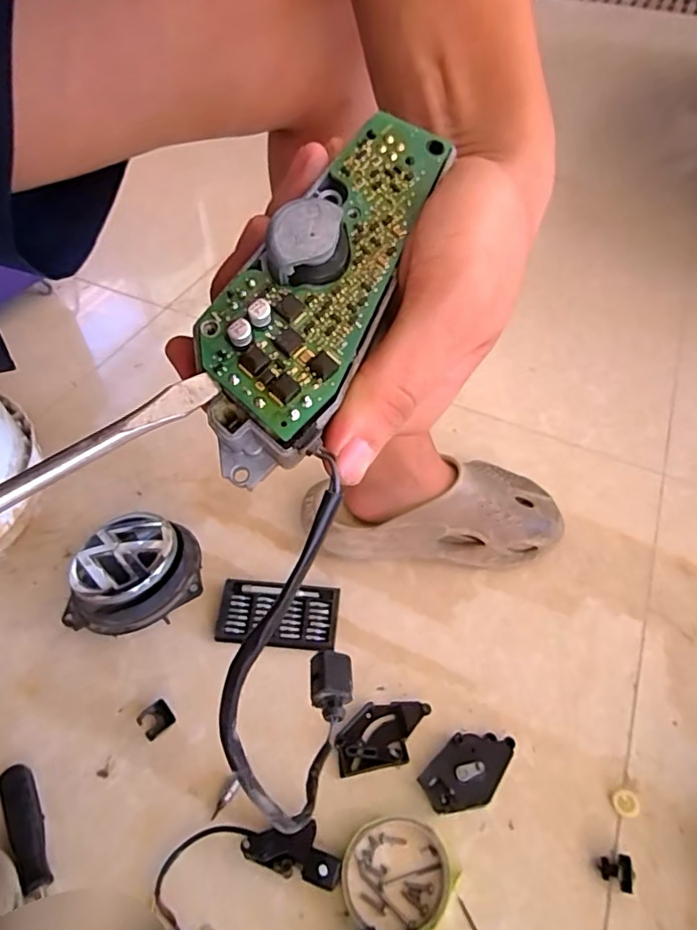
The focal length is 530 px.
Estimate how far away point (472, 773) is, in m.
0.47
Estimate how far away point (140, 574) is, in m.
0.52
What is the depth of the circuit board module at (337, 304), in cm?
15.5
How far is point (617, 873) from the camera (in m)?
0.42
